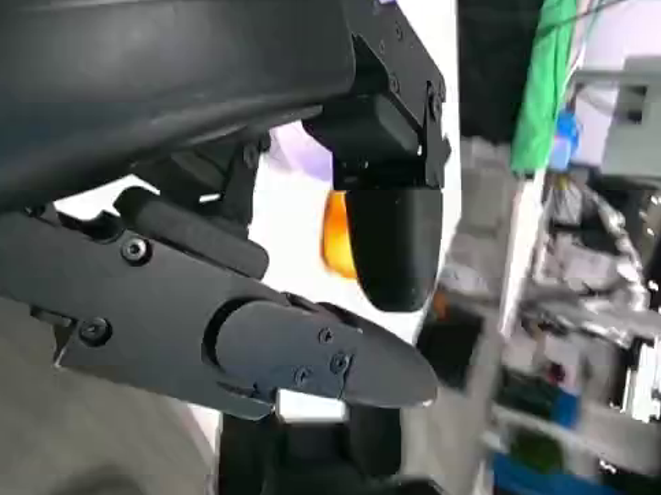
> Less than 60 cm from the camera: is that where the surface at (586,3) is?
no
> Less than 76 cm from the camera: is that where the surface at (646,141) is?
no
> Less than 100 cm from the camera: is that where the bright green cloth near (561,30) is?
yes
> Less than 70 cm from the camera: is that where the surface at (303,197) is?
yes
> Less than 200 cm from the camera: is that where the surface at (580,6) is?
yes
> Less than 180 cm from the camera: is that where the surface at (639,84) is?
yes
